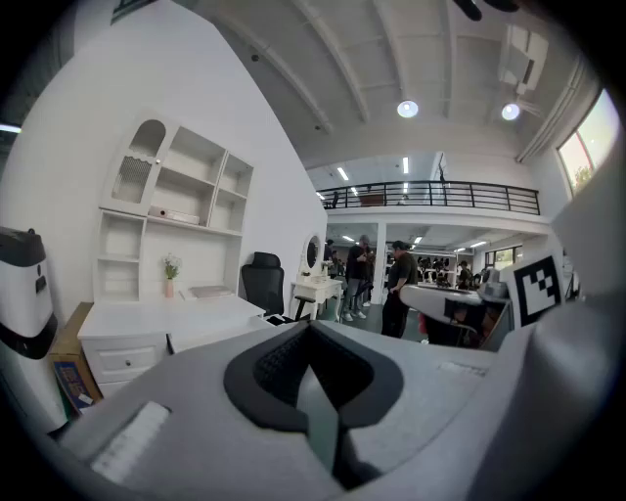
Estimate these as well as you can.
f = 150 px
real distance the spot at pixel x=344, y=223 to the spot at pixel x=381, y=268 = 183 cm.
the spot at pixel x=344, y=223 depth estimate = 470 cm.
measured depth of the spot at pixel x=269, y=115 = 148 cm.
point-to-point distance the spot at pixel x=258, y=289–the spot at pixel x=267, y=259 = 33 cm.
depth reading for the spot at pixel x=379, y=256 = 399 cm.
